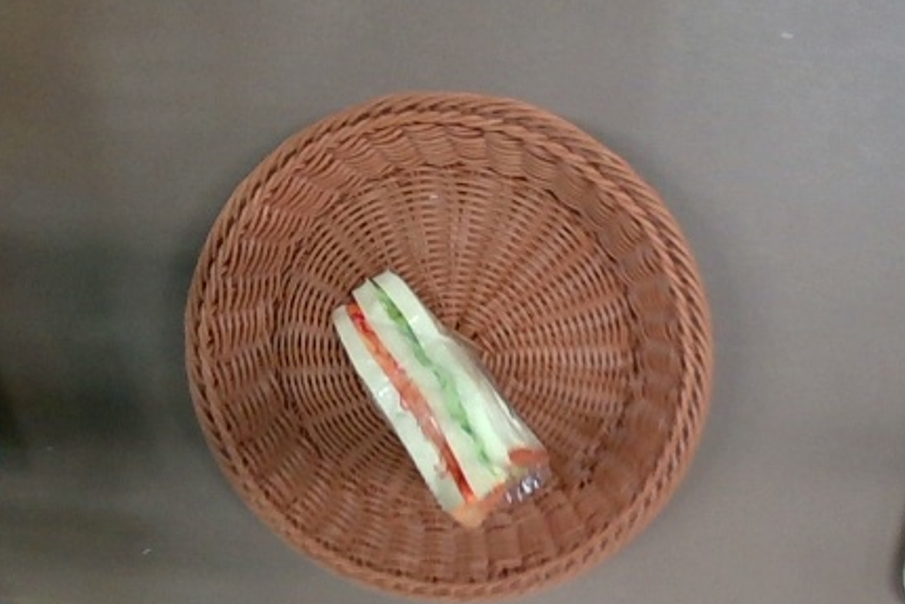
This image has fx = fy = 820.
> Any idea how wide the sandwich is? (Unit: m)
Around 0.054 meters.
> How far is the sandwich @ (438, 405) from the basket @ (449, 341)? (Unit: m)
Around 0.042 meters.
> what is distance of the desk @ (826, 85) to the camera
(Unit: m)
Around 0.450 meters.
